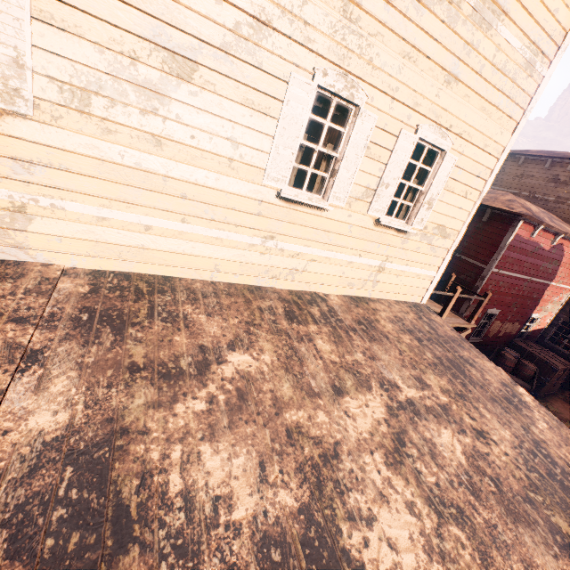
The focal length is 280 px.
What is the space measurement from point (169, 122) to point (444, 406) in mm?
5044

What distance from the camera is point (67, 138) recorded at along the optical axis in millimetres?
3076

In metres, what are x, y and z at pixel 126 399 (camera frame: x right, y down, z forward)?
(-1.36, 0.99, 2.46)

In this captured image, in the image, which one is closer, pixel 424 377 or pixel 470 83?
pixel 424 377

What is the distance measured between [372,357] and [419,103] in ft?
13.1

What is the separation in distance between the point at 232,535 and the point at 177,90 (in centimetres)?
421

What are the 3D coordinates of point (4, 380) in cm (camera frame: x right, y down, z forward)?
(-222, 76, 225)

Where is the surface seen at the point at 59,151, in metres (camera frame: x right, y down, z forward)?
(-2.46, -1.45, 3.11)

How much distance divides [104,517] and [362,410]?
255 cm

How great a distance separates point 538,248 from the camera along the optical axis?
11.5 metres

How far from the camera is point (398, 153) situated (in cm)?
466

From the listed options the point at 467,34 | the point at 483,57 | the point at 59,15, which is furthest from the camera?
the point at 483,57

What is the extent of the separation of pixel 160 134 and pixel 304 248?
8.54 feet

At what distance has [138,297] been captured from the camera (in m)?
3.58

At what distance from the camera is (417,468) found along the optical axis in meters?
2.90

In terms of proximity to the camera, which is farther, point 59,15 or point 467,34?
point 467,34

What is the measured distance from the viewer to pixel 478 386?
4.58m

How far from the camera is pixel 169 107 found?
3.29 meters

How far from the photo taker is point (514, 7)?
4.32 m

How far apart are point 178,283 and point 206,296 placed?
17.4 inches

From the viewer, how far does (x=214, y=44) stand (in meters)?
3.17

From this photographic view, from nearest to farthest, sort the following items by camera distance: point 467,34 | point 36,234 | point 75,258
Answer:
point 36,234 < point 75,258 < point 467,34

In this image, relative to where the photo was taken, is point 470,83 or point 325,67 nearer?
point 325,67
